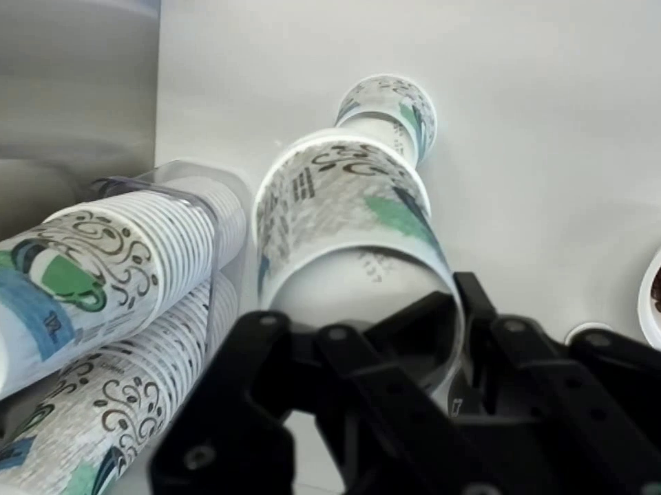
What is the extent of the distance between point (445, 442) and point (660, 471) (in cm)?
3.1

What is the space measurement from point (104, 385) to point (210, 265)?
10.7cm

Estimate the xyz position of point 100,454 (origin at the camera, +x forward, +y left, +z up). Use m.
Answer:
(0.321, 0.142, -0.129)

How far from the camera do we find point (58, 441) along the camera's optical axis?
30.7cm

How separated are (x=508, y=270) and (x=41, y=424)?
0.380 metres

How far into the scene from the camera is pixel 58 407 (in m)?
0.325

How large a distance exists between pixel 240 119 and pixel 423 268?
0.338 m

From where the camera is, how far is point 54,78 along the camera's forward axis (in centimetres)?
33.6

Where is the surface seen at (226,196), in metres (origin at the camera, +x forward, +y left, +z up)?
(0.428, 0.087, 0.042)

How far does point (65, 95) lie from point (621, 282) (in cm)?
47.4

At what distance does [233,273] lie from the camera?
19.06 inches

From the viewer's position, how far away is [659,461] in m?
0.073

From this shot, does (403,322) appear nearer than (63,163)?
Yes

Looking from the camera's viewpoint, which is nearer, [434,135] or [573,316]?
[434,135]

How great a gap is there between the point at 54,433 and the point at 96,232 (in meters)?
0.127

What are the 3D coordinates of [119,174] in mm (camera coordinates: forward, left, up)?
(436, 178, 61)

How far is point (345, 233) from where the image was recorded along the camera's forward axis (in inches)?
6.08

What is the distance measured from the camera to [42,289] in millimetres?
235

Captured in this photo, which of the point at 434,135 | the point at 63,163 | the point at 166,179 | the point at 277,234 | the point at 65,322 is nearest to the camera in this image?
the point at 277,234

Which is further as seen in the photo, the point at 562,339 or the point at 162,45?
the point at 562,339

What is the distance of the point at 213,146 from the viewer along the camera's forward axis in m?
0.463

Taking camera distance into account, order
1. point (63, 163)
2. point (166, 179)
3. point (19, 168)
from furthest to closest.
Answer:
point (166, 179), point (63, 163), point (19, 168)

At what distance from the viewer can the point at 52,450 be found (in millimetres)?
301
